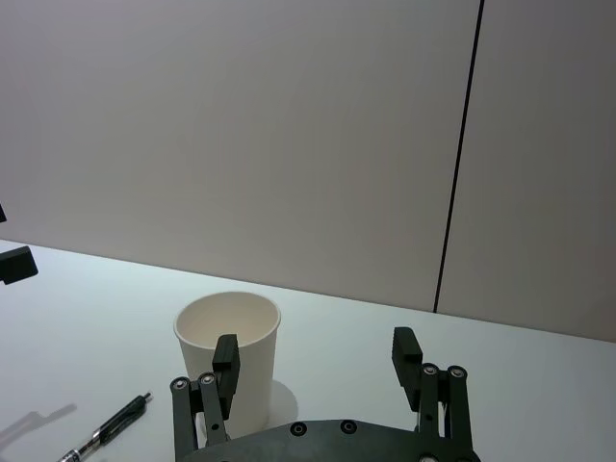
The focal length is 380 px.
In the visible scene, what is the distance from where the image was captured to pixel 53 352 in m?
0.444

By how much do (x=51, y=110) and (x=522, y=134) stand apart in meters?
0.677

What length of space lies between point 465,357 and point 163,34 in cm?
56.8

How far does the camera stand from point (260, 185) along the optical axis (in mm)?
546

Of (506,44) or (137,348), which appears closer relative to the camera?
(506,44)

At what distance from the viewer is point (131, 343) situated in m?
0.462

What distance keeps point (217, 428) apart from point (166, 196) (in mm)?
531

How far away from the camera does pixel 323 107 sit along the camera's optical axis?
481 millimetres

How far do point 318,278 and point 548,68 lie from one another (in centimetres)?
38.1

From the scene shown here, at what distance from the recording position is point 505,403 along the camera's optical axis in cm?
38.3

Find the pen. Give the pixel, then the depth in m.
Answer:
[116, 423], 0.340 m

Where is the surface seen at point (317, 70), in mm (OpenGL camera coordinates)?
(14, 199, -468)

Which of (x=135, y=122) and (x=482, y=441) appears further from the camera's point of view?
(x=135, y=122)

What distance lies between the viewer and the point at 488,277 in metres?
0.491

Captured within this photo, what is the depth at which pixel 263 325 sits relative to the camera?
0.346 meters

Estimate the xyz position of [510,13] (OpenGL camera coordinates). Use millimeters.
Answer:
(212, 225, -388)

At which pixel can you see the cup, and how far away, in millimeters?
(245, 332), 358 millimeters

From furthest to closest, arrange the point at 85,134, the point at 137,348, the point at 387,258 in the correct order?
the point at 85,134, the point at 387,258, the point at 137,348

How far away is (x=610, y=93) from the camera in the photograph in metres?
0.384
